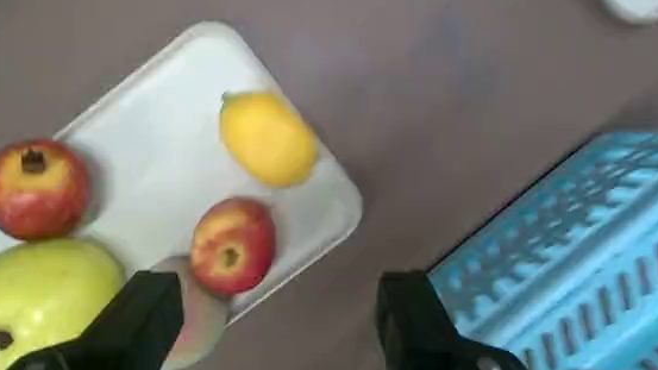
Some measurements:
The lemon at pixel (268, 138) appears at a camera distance of 34.0 centimetres.
The estimated width of the lemon at pixel (268, 138) is 5.7 centimetres.
Lengthwise, the lemon at pixel (268, 138) comes in at around 9.1 centimetres.
Along the camera's viewing axis, the light-blue slatted plastic basket at pixel (572, 280) is 22.8 centimetres out.
